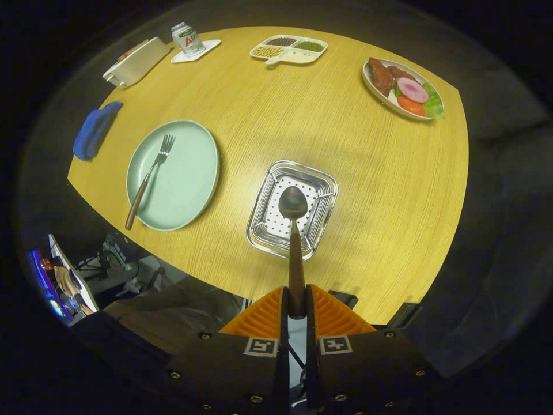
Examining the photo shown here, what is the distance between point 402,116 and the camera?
0.26 meters

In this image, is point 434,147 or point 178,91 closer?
point 434,147

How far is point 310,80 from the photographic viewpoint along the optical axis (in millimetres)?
284

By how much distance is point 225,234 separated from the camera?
0.29 m

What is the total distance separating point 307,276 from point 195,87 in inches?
19.36

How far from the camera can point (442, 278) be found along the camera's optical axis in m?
0.24

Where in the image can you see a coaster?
[208,47]

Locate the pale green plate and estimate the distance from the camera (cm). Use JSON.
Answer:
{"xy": [190, 178], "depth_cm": 29.4}

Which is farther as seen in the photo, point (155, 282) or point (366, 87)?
point (155, 282)

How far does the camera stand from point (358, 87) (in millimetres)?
273

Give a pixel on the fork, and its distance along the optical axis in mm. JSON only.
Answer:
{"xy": [150, 176], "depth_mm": 291}

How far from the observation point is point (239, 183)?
29.2cm

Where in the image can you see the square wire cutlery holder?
(265, 233)

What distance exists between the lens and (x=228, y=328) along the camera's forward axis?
0.260 ft

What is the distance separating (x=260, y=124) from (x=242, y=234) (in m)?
0.21

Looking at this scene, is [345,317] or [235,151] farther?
[235,151]

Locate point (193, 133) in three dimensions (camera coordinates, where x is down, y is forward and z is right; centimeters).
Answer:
(-15.0, 28.7, -14.8)

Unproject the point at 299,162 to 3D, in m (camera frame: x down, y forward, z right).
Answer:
(-0.080, 0.281, 0.034)

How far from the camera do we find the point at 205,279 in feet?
0.97

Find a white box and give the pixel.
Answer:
(135, 62)

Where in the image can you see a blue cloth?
[94,130]

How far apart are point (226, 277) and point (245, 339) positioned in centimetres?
24.8

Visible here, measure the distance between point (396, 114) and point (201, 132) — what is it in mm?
355
